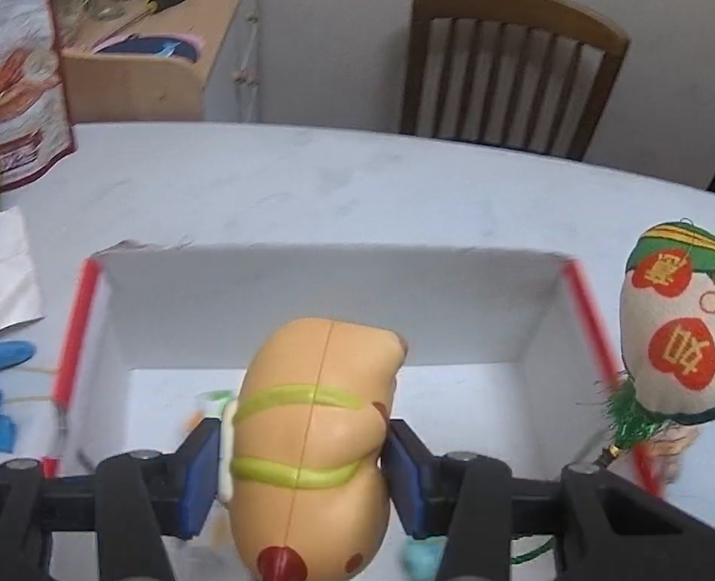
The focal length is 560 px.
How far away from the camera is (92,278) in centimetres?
27.0

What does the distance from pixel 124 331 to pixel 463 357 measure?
0.224 m

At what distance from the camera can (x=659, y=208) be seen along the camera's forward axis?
55.5 cm

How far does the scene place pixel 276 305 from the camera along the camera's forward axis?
1.065 ft

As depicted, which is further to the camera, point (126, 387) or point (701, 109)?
point (701, 109)

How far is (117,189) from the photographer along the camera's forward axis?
1.556 feet

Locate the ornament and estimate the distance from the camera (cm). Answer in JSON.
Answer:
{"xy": [685, 344], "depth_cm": 14.1}

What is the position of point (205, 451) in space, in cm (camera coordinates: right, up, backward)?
(-3.5, -3.7, -12.3)

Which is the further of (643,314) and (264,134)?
(264,134)

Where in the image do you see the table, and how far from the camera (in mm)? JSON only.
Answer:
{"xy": [320, 178], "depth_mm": 511}

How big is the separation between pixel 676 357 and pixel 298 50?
1127 millimetres

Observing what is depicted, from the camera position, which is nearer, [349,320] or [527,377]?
[349,320]

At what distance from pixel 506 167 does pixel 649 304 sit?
430mm

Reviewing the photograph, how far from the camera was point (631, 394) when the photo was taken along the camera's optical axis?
0.165 meters

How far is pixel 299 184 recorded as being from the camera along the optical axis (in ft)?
1.651

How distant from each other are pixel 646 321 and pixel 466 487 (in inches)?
3.73

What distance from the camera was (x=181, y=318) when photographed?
0.321m

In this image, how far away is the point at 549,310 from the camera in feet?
1.122

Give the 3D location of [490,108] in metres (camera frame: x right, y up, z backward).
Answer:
(0.286, 0.383, -1.126)
